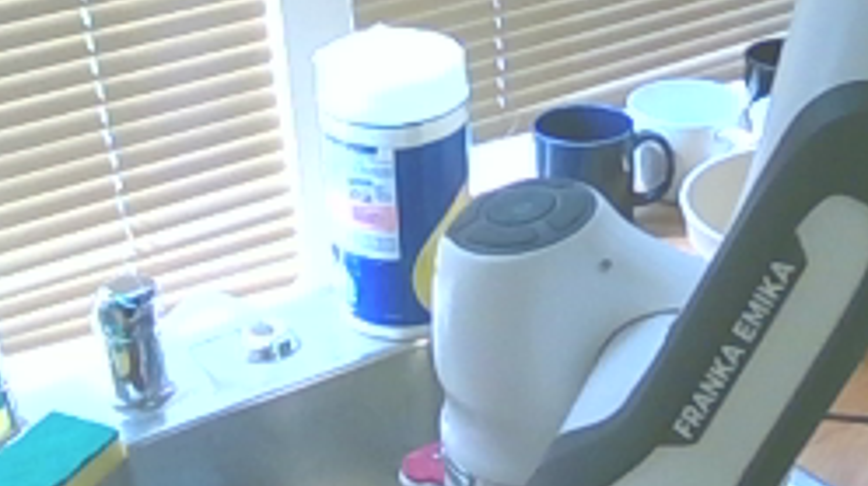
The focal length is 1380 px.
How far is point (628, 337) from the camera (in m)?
0.601
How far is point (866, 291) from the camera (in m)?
0.458
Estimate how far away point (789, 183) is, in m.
0.457
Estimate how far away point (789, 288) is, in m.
0.466
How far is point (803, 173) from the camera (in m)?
0.454
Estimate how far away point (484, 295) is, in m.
0.603
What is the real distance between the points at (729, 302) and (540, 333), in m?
0.143
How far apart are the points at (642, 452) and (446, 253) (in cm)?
15.0
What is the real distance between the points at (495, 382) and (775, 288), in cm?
18.6
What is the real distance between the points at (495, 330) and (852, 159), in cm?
21.0
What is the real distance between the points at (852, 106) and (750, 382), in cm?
10.6
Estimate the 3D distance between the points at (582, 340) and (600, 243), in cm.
4.6
